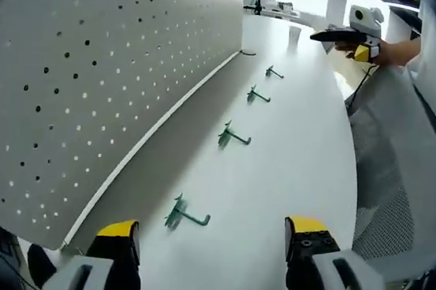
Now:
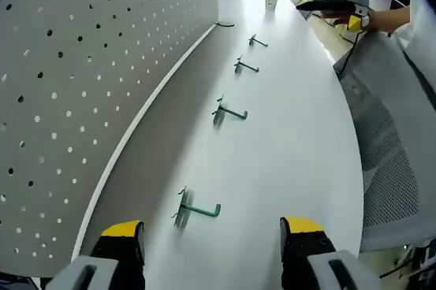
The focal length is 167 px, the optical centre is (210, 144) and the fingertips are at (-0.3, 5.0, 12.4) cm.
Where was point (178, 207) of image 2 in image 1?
[171, 209]
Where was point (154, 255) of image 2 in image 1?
[147, 252]
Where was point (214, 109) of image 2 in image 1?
[221, 131]
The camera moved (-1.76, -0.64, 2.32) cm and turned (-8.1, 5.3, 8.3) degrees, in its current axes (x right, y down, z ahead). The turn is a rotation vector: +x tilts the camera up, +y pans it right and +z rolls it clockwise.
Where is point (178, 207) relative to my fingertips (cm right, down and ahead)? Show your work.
In image 1: (171, 209)
Lens distortion: too large to triangulate
Depth by eye ≈ 17.1 cm
Right of the camera ≈ -3.6 cm
Down from the camera ≈ 6.8 cm
Offset = (right, down, depth) − fingertips = (-3.6, 6.8, 17.1) − (-0.3, 5.0, 12.4) = (-3.3, 1.8, 4.7) cm
Is that point where the fingertips would close? no
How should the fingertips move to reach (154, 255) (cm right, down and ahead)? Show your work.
In image 1: (147, 252)
Lens distortion: too large to triangulate
Depth by eye ≈ 14.3 cm
Right of the camera ≈ -6.0 cm
Down from the camera ≈ 12.0 cm
Offset = (right, down, depth) − fingertips = (-6.0, 12.0, 14.3) − (-0.3, 5.0, 12.4) = (-5.7, 7.0, 1.9) cm
Is that point where the fingertips would close? no
